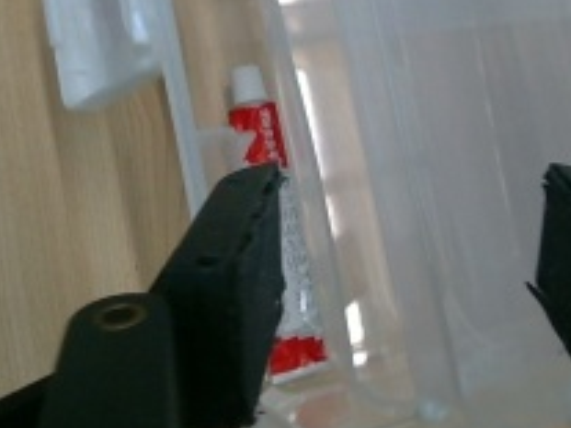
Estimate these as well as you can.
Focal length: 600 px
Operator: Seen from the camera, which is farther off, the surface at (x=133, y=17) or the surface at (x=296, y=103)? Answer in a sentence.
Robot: Of the two, the surface at (x=133, y=17) and the surface at (x=296, y=103), the farther is the surface at (x=296, y=103).
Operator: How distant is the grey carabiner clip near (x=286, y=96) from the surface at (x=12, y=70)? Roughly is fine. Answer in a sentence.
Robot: I can't answer that: there isn't a grey carabiner clip in the photo.
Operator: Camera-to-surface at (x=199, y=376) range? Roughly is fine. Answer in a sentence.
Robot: The surface at (x=199, y=376) is at a depth of 8 cm.
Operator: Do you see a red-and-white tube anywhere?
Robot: yep
